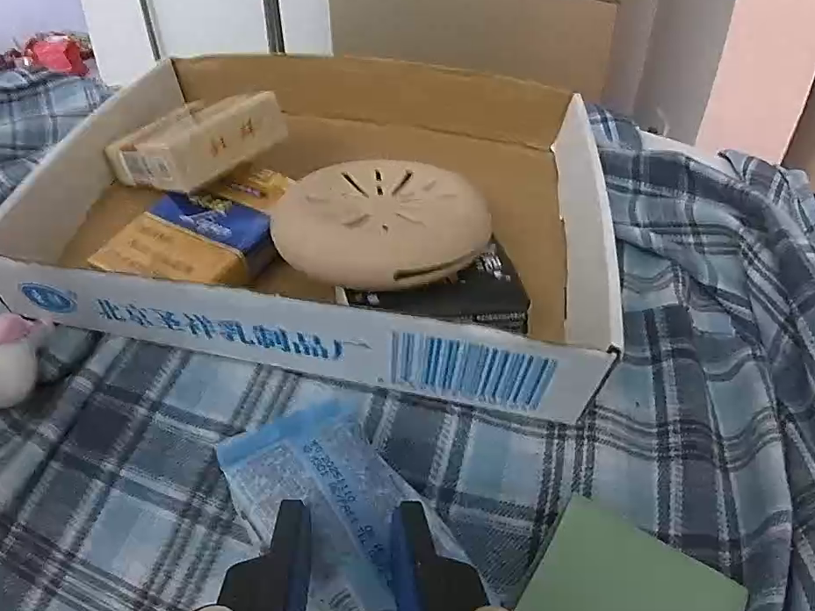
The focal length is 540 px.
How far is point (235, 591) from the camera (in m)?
0.09
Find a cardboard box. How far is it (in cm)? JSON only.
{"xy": [522, 142], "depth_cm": 26.7}
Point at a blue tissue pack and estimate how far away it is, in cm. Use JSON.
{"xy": [312, 456], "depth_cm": 14.2}
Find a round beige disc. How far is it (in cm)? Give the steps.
Pixel: (371, 226)
Edges: (271, 225), (491, 225)
Size in the image = 491 - 271 = 220 px
Real size ≈ 7.8 cm
Distance from the camera = focal length × real size / size in the image = 540 × 7.8 / 220 = 19.1 cm
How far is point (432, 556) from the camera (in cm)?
9.7
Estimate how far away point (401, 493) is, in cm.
13.5
